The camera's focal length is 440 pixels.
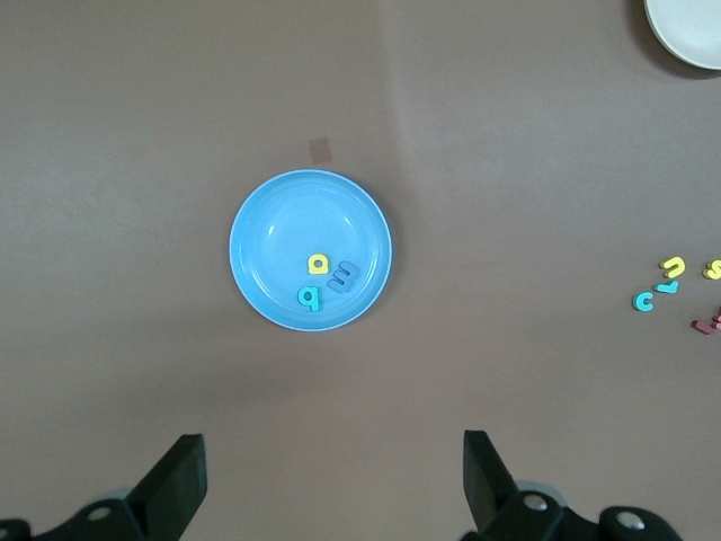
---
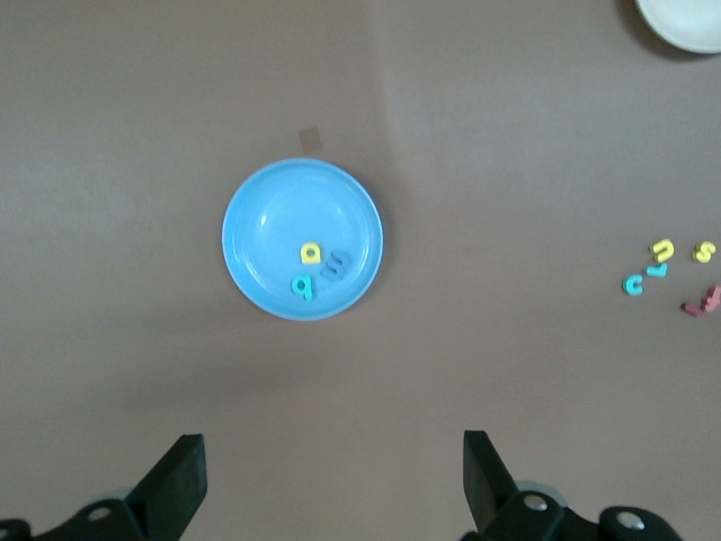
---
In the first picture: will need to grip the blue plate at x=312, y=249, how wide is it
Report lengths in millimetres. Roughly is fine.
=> Approximately 199 mm
